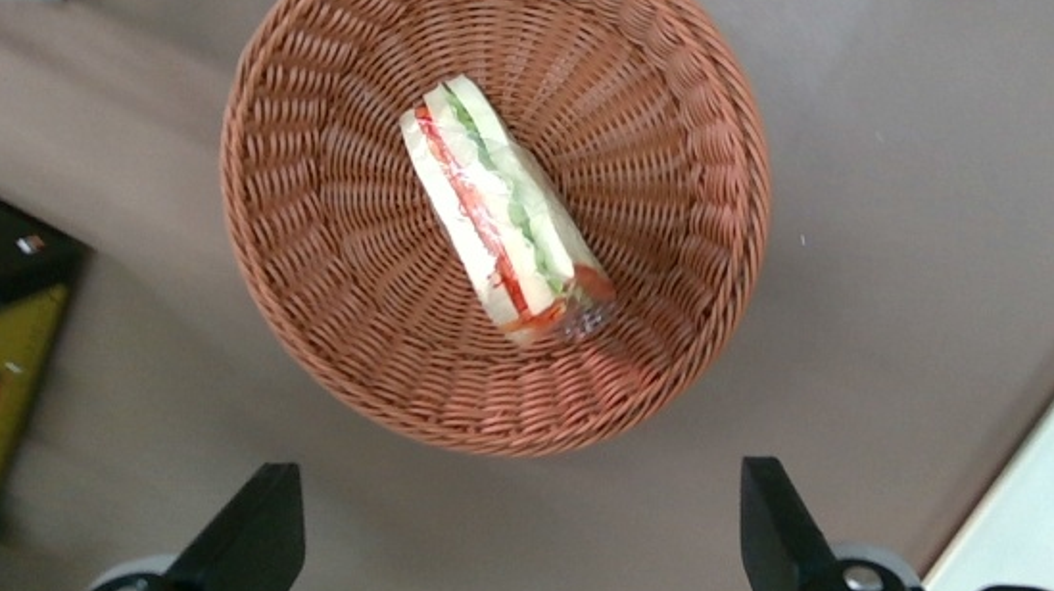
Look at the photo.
Between the sandwich seen at column 538, row 281 and the basket seen at column 611, row 75, the tinier object in reality is the sandwich.
Sliding the basket seen at column 611, row 75 over to the sandwich seen at column 538, row 281 would move it in the image in this vertical direction: down.
